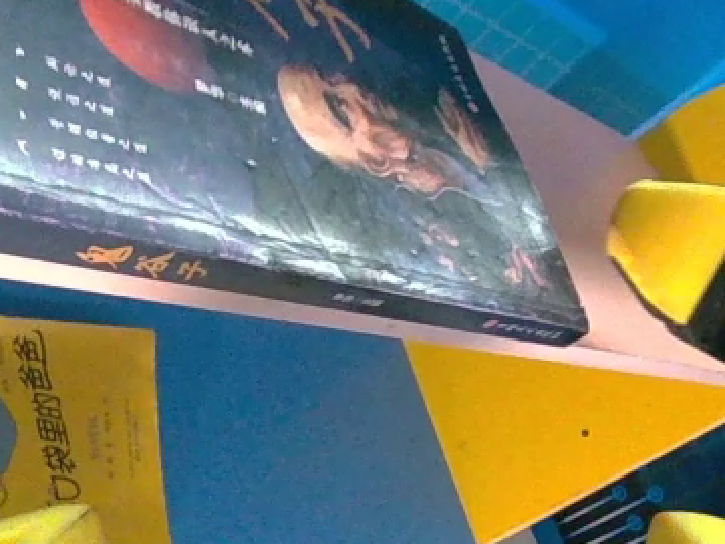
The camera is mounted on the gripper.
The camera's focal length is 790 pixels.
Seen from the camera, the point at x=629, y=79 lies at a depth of 0.780 m.
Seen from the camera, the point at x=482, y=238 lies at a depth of 0.249 m.
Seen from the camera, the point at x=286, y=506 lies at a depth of 0.510 m.
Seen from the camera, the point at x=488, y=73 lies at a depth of 0.430 m.
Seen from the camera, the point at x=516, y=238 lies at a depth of 0.264 m.
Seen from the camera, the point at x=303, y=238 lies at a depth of 0.189 m.
